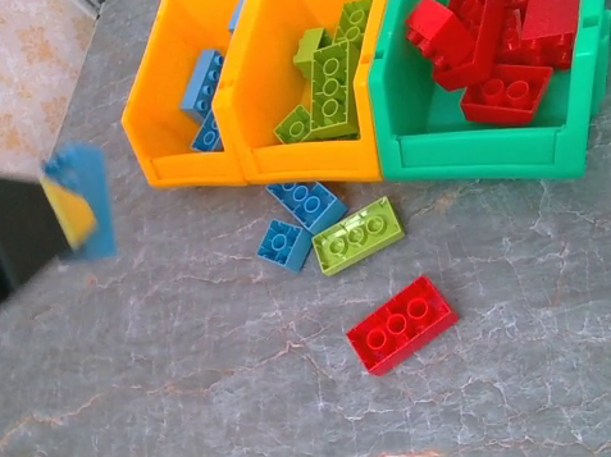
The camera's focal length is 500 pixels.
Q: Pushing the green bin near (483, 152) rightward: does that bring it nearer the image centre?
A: No.
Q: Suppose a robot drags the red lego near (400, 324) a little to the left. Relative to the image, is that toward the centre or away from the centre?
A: Toward the centre.
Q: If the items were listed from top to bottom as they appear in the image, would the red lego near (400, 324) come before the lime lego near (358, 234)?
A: No.
